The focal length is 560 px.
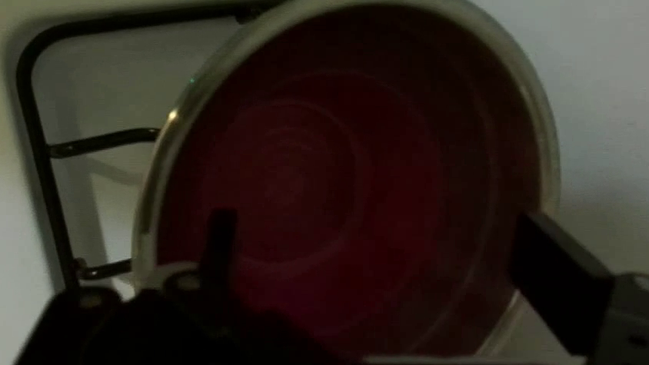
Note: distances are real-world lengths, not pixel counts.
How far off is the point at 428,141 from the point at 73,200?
179mm

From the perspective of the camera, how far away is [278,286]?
0.288 m

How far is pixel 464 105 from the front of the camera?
0.255 metres

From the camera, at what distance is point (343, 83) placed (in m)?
0.259

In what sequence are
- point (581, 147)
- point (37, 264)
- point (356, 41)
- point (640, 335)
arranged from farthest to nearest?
point (581, 147) > point (37, 264) > point (356, 41) > point (640, 335)

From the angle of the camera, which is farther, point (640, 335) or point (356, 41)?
point (356, 41)

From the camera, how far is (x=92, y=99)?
27.5cm

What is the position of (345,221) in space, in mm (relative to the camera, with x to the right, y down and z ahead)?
(11, 21, 302)

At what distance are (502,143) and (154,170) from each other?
15.7 cm

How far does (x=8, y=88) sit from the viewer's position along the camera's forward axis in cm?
24.5

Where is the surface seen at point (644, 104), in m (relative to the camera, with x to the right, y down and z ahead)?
(0.170, -0.042, 0.322)

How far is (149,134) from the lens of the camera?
25.6cm

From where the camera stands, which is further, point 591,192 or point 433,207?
point 591,192

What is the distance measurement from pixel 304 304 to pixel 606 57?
21.5cm

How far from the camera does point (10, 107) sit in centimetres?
24.6

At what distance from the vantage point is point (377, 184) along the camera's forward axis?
29.4 centimetres

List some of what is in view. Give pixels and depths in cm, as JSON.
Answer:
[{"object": "pink bowl", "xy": [302, 179], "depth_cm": 29.0}]

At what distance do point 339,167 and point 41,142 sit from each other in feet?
0.480
